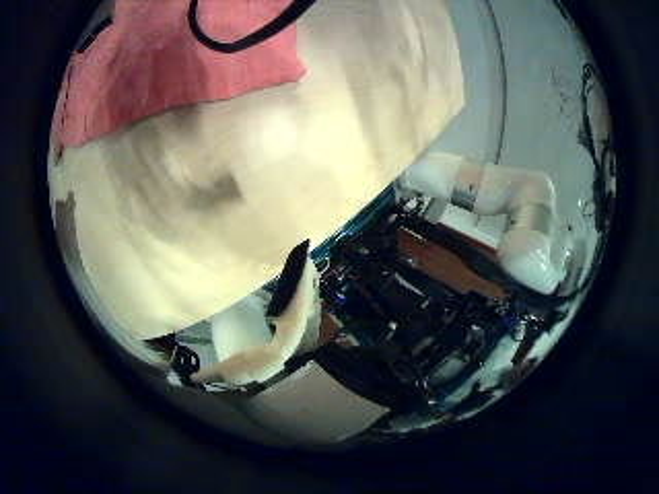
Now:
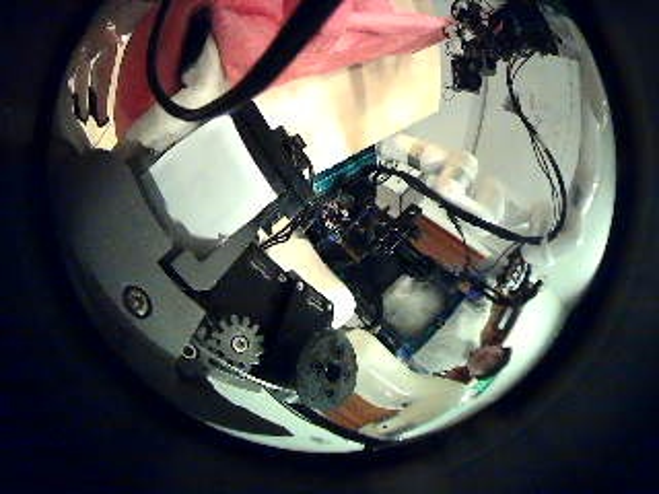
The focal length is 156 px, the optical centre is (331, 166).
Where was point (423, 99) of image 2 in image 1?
[450, 91]
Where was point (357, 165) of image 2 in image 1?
[368, 217]
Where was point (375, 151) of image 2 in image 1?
[394, 185]
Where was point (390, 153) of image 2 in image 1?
[419, 188]
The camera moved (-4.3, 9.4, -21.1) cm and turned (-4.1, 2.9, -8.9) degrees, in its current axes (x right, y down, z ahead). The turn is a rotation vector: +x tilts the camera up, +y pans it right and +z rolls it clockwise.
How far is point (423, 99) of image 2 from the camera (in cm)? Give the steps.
Match in image 1: (450, 91)
Lens distortion: too large to triangulate
Estimated depth ≈ 52.2 cm
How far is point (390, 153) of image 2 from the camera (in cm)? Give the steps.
Match in image 1: (419, 188)
Lens distortion: too large to triangulate
Estimated depth ≈ 51.2 cm
